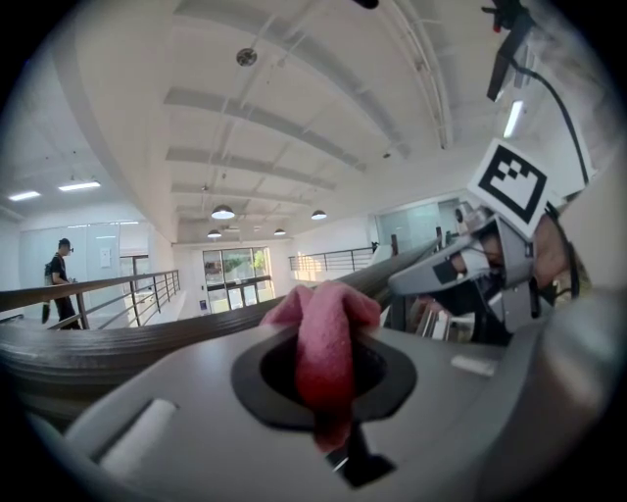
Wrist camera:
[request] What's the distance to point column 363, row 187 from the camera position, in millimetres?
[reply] 5050
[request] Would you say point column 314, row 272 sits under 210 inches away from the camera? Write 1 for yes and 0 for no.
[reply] 0
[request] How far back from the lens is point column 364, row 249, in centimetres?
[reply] 535.3
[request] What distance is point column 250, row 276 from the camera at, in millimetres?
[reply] 7010
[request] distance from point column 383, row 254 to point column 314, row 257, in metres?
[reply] 3.490
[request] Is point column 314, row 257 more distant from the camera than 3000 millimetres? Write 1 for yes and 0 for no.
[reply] 1
